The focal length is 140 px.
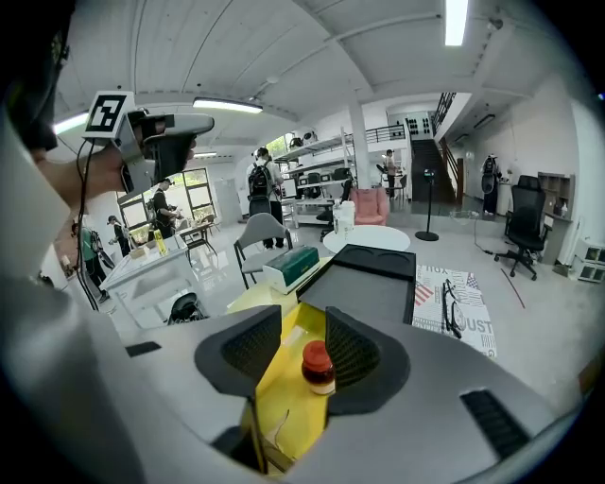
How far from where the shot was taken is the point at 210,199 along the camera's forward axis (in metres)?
5.518

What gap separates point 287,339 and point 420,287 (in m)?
0.310

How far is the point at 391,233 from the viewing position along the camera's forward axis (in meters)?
0.802

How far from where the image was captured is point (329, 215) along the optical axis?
7.841 feet

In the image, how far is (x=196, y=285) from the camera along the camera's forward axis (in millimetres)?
827

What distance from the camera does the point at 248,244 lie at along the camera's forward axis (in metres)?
1.381

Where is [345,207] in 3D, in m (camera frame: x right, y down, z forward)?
(0.261, -0.193, 0.876)

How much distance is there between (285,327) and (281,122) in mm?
4465

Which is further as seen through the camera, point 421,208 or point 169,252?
point 421,208

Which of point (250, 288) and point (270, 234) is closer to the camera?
point (250, 288)

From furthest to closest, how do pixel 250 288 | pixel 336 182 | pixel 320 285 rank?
pixel 336 182
pixel 250 288
pixel 320 285

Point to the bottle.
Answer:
(317, 368)

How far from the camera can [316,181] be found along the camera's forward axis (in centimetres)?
299.6

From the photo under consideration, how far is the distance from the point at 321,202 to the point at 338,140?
1273mm

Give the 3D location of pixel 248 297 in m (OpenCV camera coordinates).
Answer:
(-0.158, 0.168, 0.378)

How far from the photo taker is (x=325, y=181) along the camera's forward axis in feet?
9.287

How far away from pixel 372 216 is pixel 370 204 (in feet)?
0.764

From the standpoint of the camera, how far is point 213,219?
16.641ft
